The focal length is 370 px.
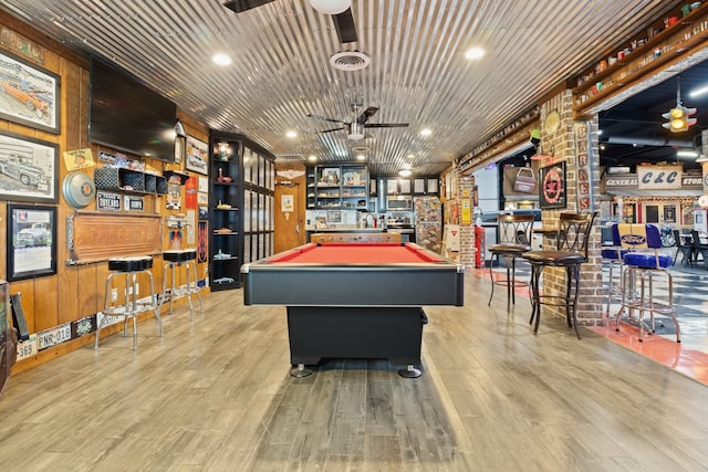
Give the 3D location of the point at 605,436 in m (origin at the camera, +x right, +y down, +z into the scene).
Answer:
(1.38, 1.09, 2.00)

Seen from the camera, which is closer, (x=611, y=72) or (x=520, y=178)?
(x=611, y=72)

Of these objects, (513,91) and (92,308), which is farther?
(513,91)

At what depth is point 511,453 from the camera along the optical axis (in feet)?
6.04

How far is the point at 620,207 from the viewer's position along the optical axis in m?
15.0

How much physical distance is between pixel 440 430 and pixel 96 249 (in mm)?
3804

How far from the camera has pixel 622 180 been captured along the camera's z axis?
1277cm

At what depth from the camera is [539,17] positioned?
300 centimetres

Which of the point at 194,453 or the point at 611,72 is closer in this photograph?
the point at 194,453

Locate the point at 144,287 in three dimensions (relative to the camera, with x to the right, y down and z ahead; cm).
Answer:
(-271, 67, 473)

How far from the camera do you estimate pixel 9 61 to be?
2959 mm

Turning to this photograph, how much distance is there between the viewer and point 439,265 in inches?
80.7

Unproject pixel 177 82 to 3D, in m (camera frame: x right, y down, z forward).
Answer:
(-2.11, -1.84, 4.37)

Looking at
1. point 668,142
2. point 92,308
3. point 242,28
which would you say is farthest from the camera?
point 668,142

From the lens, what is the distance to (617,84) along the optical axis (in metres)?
3.53

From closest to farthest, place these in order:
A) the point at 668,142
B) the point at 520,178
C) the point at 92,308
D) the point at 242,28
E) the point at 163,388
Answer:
the point at 163,388, the point at 242,28, the point at 92,308, the point at 668,142, the point at 520,178

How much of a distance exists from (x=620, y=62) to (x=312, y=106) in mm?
3701

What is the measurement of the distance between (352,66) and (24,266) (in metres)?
3.52

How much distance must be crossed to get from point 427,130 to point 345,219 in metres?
4.35

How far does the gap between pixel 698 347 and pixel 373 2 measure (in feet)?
13.8

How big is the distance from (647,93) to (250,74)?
635 centimetres

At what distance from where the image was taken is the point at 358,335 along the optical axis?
278 cm

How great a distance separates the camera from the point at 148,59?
147 inches
